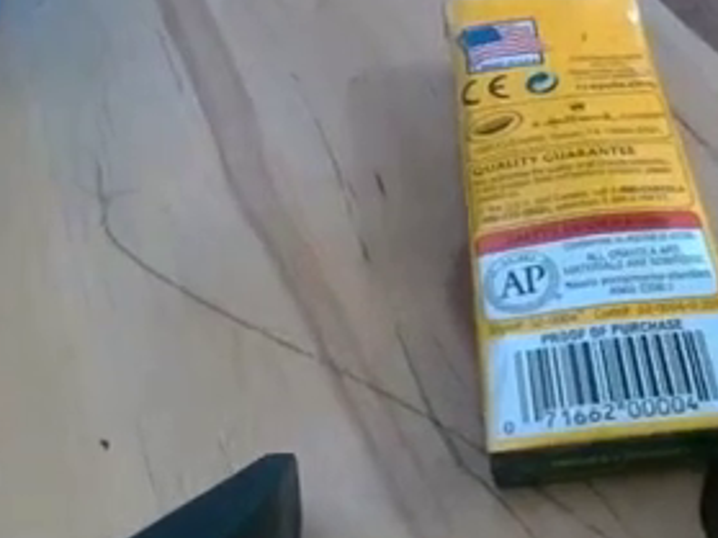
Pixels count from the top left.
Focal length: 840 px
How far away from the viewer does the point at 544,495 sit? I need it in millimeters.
Approximately 96 mm.
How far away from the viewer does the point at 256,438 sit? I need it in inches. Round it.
Approximately 4 in.
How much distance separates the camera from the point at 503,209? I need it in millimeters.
Approximately 109 mm.
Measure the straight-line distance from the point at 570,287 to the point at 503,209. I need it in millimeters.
Approximately 15 mm.
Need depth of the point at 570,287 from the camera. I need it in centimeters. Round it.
Approximately 10 cm.
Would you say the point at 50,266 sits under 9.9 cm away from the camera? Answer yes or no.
No.
